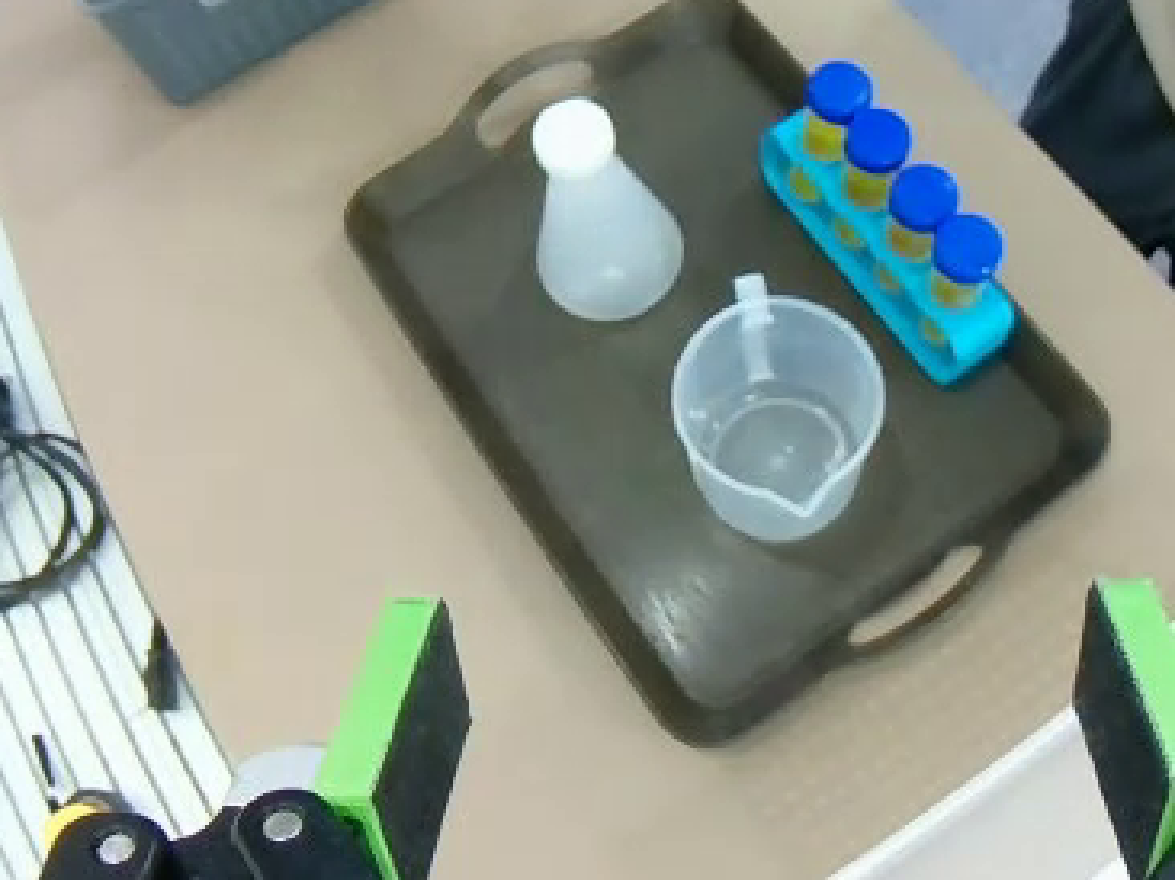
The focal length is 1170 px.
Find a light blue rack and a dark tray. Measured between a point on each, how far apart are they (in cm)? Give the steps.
Light blue rack: pixel (948, 342), depth ≈ 61.5 cm
Dark tray: pixel (727, 624), depth ≈ 59.1 cm
Difference in the image plane ≈ 18.8 cm
Depth difference = 61.5 − 59.1 = 2.4 cm
Distance = √(difference in the image plane² + depth difference²) = √(18.8² + 2.4²) = 19.0 cm
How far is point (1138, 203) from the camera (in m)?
0.811
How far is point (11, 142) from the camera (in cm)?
74.3
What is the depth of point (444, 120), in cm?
73.4
